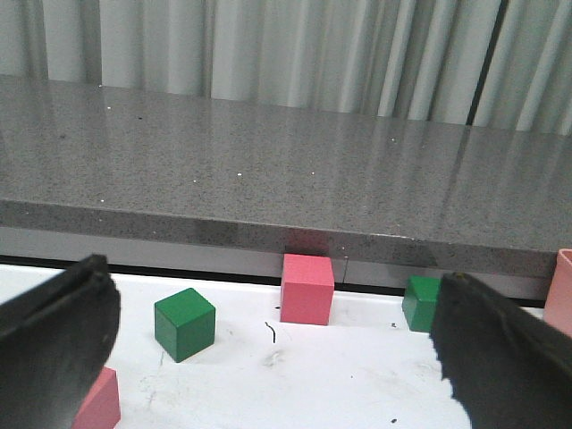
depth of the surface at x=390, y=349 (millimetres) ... 510
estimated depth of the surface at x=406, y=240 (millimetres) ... 562
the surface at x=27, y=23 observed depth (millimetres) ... 1088
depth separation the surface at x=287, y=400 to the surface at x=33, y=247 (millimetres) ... 145
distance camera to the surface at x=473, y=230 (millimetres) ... 600
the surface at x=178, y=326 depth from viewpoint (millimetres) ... 444
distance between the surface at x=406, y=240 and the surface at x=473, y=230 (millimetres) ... 108
